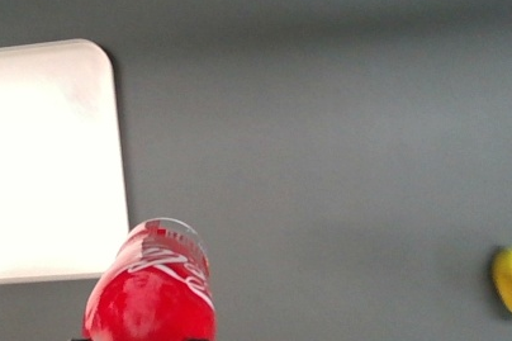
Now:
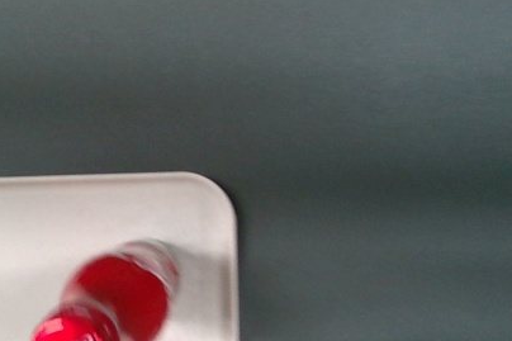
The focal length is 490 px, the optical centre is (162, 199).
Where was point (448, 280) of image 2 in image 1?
[243, 98]
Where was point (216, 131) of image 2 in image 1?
[98, 14]
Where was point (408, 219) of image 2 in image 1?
[218, 62]
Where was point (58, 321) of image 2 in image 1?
moved
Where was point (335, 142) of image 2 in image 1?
[171, 16]
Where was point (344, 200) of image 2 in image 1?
[178, 52]
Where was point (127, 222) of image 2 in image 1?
[48, 76]
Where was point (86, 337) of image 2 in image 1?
moved
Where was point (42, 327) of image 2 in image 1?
moved
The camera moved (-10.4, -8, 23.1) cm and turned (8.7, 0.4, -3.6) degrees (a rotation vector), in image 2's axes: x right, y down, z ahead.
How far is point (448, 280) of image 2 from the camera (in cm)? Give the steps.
Match in image 1: (243, 98)
Lens distortion: small
With the camera's turn undone = (243, 98) rotated by (-8.7, -0.4, 3.6) degrees = (242, 179)
Disparity in x = 242 - 448 = -206 px
Pixels from centre = 242 - 162 = 80 px
Depth = (focal length * move right - pixels from centre * move ahead) / disparity = (490 * (-10.4) - 80 * 23.1) / (-206) = (-5096 - 1848) / (-206) = -6944 / (-206) = 33.7 cm
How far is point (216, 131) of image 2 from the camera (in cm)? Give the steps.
Match in image 1: (98, 14)
Lens distortion: small
With the camera's turn undone = (98, 14) rotated by (-8.7, -0.4, 3.6) degrees = (106, 91)
Disparity in x = 106 - 216 = -110 px
Pixels from centre = 106 - 162 = -56 px
Depth = (focal length * move right - pixels from centre * move ahead) / disparity = (490 * (-10.4) - (-56) * 23.1) / (-110) = (-5096 - (-1293.6)) / (-110) = -3802.4 / (-110) = 34.6 cm
